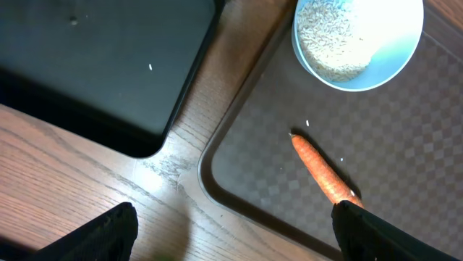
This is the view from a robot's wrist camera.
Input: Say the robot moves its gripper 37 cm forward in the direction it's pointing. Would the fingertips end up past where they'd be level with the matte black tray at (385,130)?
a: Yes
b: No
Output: a
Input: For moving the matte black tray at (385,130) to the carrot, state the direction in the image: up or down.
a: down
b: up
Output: a
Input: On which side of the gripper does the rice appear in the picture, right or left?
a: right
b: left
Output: a
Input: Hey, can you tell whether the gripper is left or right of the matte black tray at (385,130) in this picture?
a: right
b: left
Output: b
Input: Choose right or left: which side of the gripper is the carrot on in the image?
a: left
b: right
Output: b
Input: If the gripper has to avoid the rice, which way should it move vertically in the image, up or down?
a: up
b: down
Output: b
